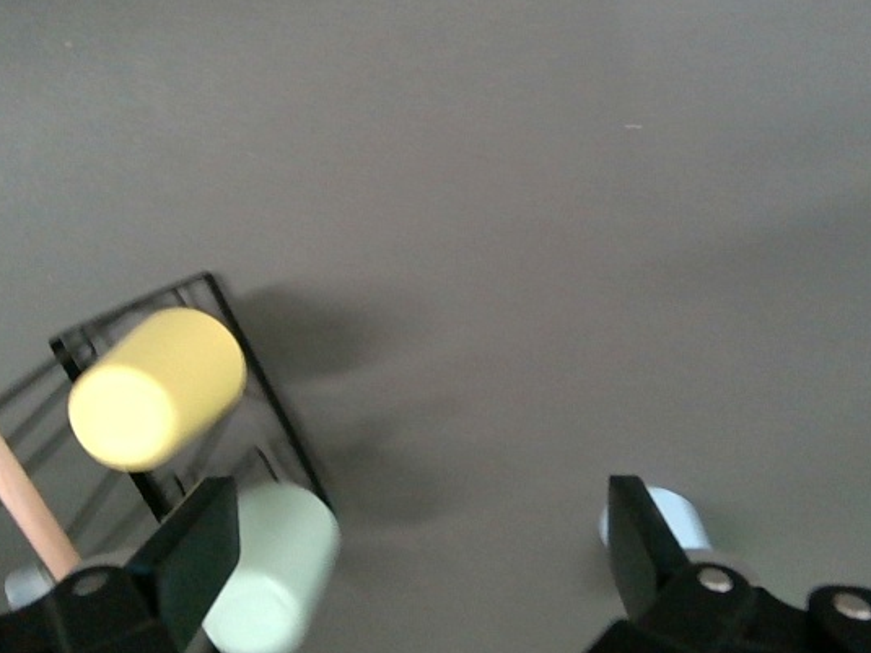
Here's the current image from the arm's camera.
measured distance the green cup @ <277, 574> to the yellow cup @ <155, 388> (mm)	131
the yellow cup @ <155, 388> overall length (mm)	103
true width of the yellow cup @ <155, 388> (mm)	67
